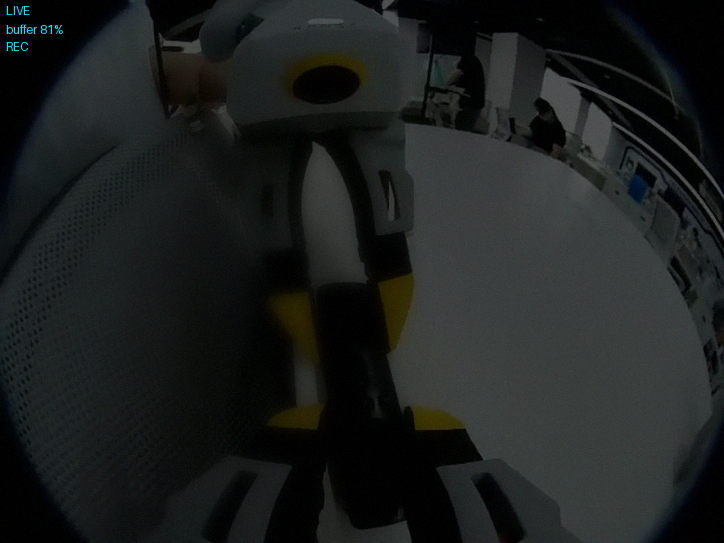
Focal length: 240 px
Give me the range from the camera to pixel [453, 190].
30.3 cm

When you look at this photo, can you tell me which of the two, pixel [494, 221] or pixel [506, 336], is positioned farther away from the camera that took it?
Pixel [494, 221]

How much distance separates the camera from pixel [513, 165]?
44.0 cm

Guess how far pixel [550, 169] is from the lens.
51.7 cm

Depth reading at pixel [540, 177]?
42.8 cm

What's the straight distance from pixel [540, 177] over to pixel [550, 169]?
20.8 cm

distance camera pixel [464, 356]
14.8 cm

